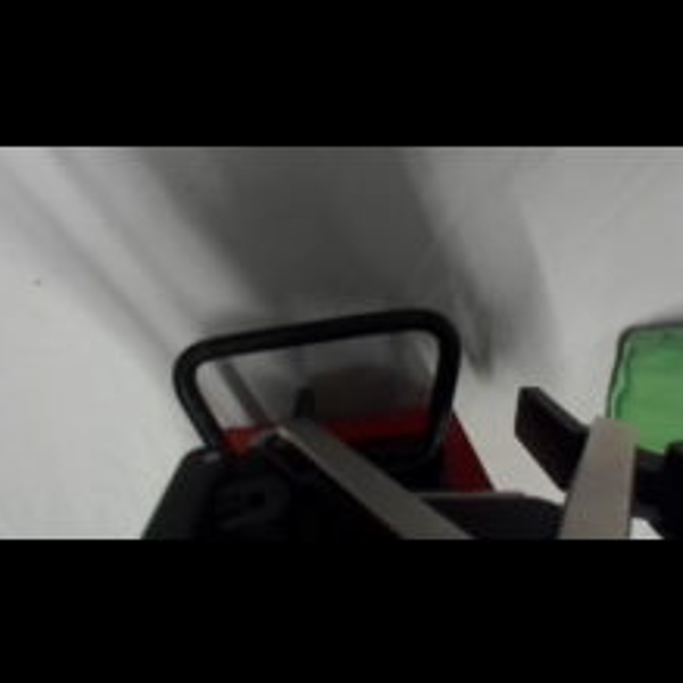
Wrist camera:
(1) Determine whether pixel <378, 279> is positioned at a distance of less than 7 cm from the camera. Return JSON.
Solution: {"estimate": false}
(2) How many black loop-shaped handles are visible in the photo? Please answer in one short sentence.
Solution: There is one black loop-shaped handle visible.
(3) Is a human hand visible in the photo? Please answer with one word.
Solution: No
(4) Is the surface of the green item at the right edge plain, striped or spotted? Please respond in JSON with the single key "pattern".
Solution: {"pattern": "plain"}
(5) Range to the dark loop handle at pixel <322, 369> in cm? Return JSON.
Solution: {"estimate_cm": 18.0}
